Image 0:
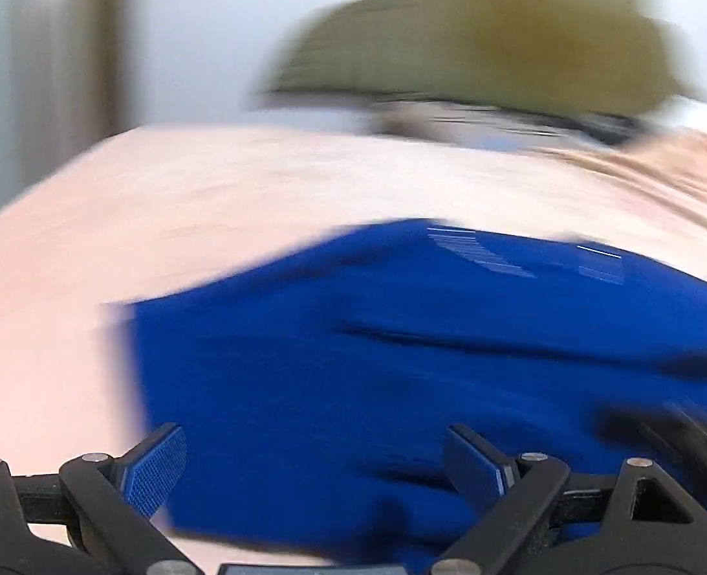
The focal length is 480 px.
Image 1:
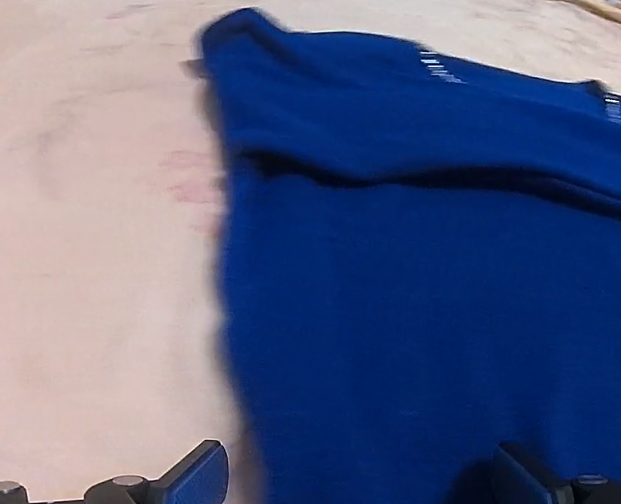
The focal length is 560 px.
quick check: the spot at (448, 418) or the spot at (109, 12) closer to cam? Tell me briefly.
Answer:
Should be the spot at (448, 418).
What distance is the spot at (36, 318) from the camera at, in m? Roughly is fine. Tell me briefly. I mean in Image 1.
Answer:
Depth: 0.18 m.
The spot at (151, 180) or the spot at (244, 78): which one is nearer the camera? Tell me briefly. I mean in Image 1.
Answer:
Going with the spot at (151, 180).
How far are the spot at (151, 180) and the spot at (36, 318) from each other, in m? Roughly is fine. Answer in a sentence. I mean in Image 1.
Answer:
I get 0.09 m.
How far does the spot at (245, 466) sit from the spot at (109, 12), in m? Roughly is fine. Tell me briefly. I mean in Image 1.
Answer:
Around 0.42 m.
